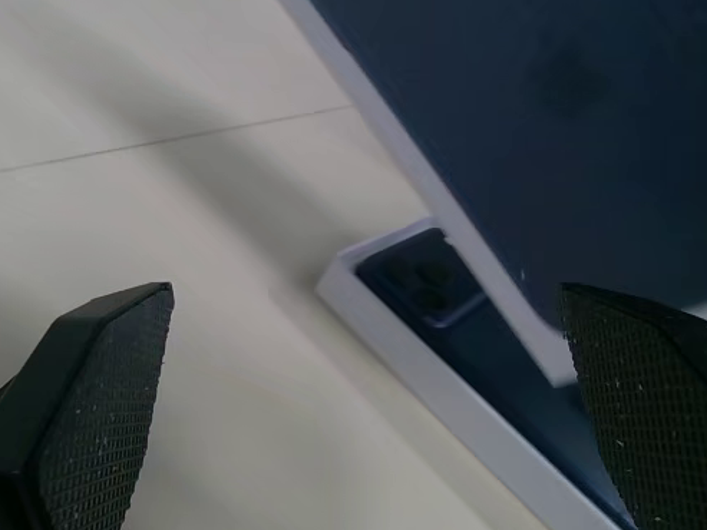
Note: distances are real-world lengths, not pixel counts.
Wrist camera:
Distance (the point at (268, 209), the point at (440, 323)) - 10 cm
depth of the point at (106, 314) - 7 cm
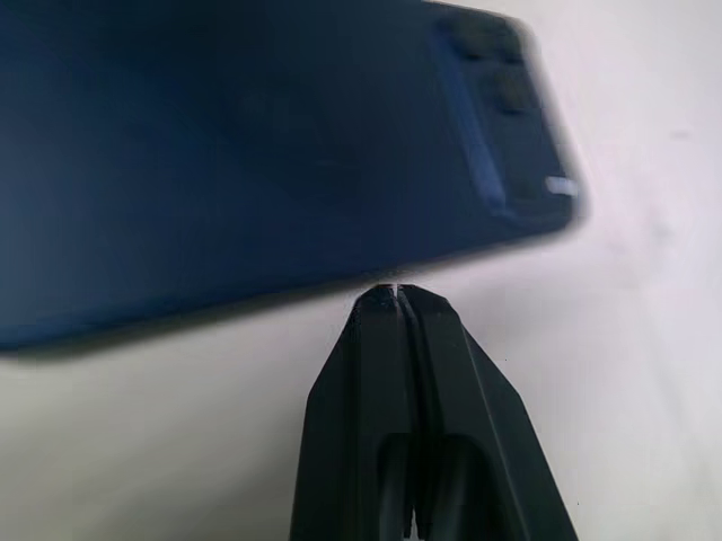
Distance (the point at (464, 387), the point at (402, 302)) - 2 cm
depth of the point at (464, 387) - 6 cm
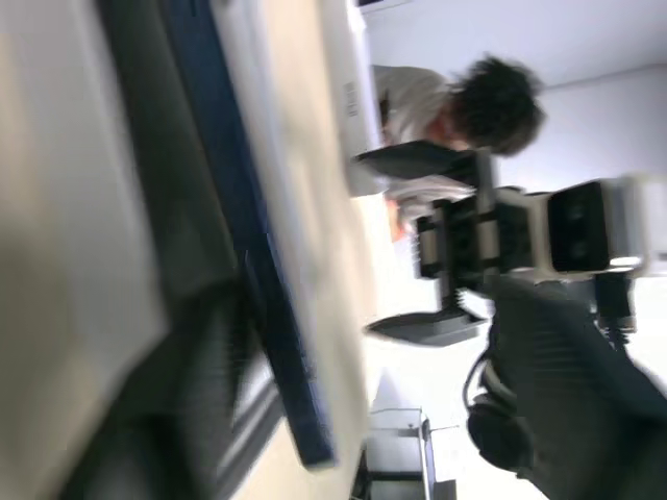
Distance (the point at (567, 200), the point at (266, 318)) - 16 cm
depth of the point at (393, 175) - 25 cm
